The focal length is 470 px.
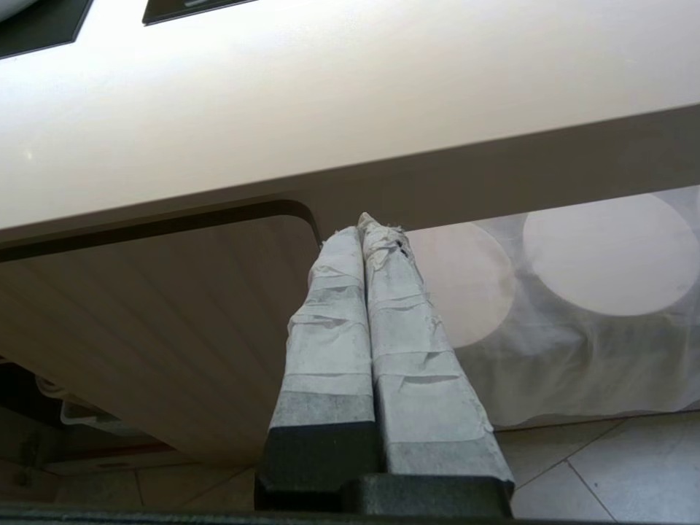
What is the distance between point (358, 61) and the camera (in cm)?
39.0

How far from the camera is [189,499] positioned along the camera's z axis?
106.3cm

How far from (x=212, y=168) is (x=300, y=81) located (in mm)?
111

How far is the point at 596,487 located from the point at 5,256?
107.6 centimetres

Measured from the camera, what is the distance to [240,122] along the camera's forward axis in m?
0.37

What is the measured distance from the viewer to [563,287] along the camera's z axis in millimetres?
702

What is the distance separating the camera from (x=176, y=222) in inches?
13.83

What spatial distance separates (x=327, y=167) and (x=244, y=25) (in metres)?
0.23

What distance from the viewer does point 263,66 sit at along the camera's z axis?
408 mm

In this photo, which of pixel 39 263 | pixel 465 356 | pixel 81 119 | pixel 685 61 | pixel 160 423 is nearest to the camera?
pixel 685 61

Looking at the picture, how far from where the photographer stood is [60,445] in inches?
43.00

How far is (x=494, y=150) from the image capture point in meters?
0.32

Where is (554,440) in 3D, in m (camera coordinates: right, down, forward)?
(0.437, 0.381, 1.017)

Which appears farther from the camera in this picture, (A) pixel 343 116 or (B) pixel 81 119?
(B) pixel 81 119

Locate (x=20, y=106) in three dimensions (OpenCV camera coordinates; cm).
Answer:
(-32.2, -15.3, 43.4)

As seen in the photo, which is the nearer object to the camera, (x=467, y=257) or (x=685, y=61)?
(x=685, y=61)

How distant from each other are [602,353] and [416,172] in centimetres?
52.8

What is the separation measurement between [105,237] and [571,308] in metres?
0.62

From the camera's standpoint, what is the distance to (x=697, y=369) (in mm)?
757

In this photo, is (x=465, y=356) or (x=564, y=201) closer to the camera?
(x=564, y=201)

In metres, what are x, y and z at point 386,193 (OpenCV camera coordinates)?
(0.026, -0.052, 0.351)

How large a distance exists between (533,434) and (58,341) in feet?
3.09

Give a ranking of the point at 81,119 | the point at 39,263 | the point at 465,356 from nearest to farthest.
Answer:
the point at 39,263
the point at 81,119
the point at 465,356
